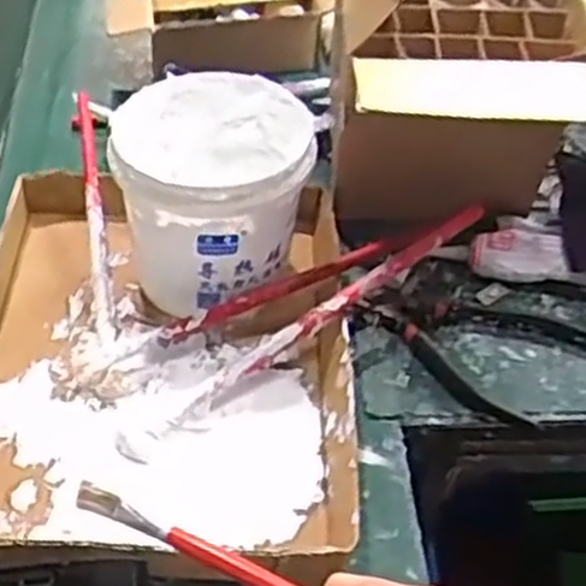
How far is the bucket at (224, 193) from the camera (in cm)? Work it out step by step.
Opposite edges: (201, 72), (201, 312)
Real size ≈ 15.9 cm
Size in pixels = 312 − 72 = 240 px
Focal length ≈ 900 px
Distance from the camera = focal length × real size ÷ size in pixels = 900 × 15.9 ÷ 240 = 59.6 cm
